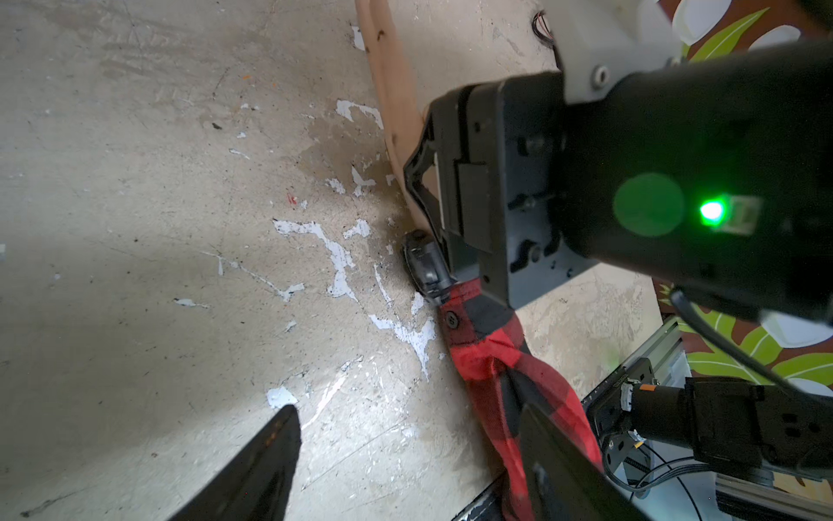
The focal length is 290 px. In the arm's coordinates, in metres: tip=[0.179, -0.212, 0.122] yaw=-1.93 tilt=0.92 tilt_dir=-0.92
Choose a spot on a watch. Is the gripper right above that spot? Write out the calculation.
Watch: at (424, 266)
Where the gripper would land: (311, 383)
Offset right in the picture ≈ 0.068 m
Offset up in the picture ≈ 0.075 m
Picture right, in the arm's axes = (cos(yaw), sin(yaw)) = (cos(-1.93), sin(-1.93)) = (-0.352, -0.936)
Picture up, in the arm's axes = (-sin(yaw), cos(yaw)) = (0.936, -0.352)
Move = offset right × picture right + offset up × picture up = 0.068 × (-0.352, -0.936) + 0.075 × (0.936, -0.352) = (0.046, -0.090) m
Target = tip + move = (0.179, -0.212) + (0.046, -0.090) = (0.225, -0.302) m
Distance to move = √(0.046² + (-0.090)²) = 0.101 m
Lined up (within 0.02 m)? 0.101 ≥ 0.02, so no
